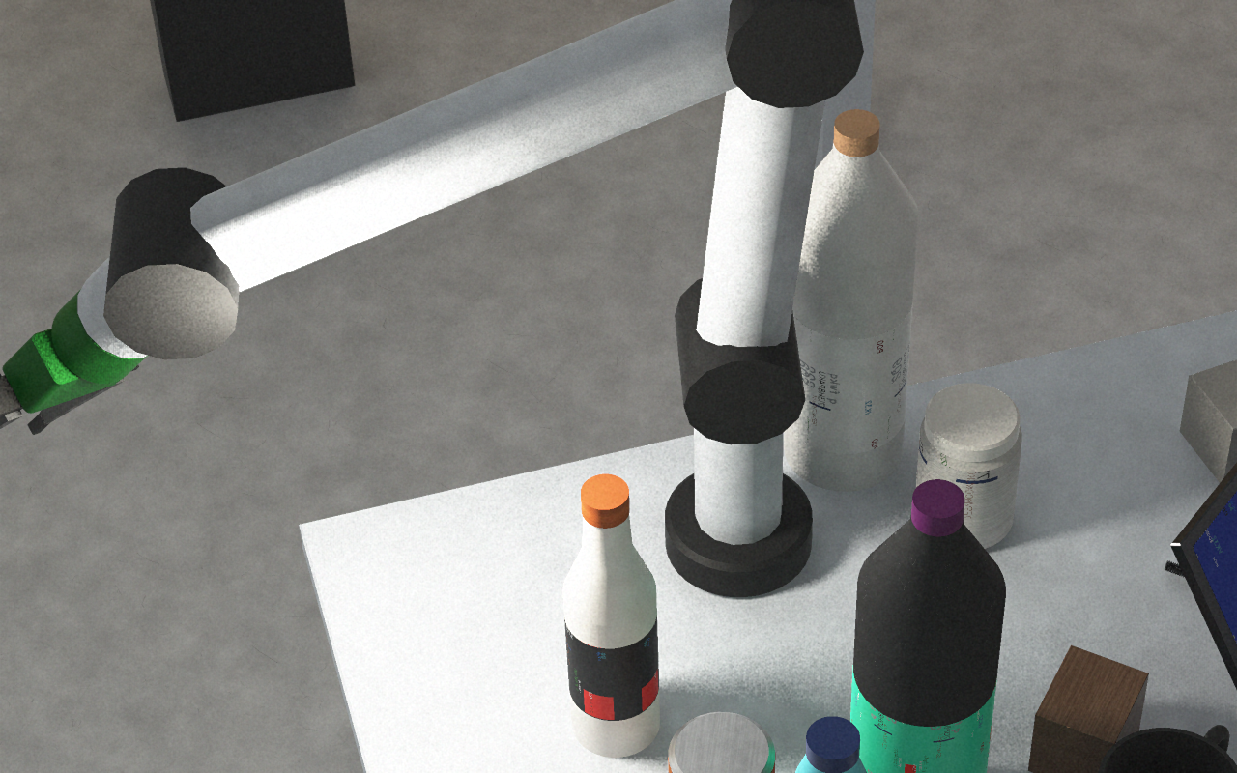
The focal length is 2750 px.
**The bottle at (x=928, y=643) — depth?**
Roughly 1.60 m

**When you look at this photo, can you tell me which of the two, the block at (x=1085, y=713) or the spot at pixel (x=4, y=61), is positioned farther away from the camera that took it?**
The spot at pixel (x=4, y=61)

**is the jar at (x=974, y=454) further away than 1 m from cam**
Yes

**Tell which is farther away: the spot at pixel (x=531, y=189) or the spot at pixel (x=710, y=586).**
The spot at pixel (x=531, y=189)

